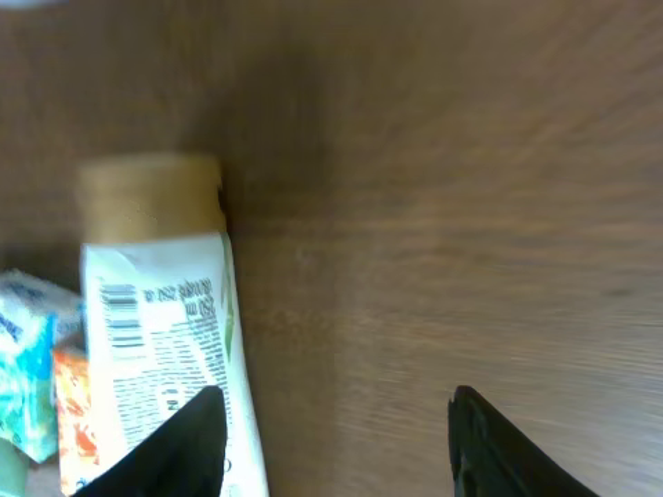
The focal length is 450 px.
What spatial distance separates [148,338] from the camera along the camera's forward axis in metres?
0.145

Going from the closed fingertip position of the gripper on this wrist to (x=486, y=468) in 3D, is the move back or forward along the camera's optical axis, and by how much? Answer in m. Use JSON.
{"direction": "back", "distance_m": 0.029}

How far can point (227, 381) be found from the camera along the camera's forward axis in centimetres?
15.4

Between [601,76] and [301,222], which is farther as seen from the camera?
[301,222]

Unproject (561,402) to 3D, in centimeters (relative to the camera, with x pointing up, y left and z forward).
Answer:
(-5.0, -7.5, 14.6)

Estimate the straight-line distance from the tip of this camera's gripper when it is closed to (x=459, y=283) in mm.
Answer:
77

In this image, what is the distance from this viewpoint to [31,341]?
0.621 ft

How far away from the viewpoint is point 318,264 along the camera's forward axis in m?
0.171

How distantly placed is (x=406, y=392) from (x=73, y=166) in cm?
18.0

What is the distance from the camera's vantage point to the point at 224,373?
0.154m

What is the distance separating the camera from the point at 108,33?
192 millimetres

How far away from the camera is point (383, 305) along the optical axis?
0.164 meters

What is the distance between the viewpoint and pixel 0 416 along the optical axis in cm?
20.5

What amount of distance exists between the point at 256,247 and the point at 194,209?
0.037 meters

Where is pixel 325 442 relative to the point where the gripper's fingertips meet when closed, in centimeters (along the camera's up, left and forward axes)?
(-4.3, 0.2, 8.4)

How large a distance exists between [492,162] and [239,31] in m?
0.106

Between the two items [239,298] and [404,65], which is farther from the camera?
[239,298]

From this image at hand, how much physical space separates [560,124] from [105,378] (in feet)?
0.549

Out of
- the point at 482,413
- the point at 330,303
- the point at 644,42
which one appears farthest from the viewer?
the point at 330,303

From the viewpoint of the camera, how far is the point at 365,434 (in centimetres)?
17.3

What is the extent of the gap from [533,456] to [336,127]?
125 mm

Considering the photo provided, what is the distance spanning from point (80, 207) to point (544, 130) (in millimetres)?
199

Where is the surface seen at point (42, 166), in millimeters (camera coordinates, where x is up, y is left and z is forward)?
(40, 141, 216)

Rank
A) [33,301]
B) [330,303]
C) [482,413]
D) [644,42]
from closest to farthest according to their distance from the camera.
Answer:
[482,413] < [644,42] < [330,303] < [33,301]

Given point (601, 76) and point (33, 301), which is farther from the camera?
point (33, 301)

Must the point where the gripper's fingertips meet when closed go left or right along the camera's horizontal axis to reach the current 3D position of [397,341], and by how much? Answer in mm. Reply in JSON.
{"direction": "right", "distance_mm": 24}

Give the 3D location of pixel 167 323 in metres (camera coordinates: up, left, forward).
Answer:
(-0.024, 0.053, 0.145)
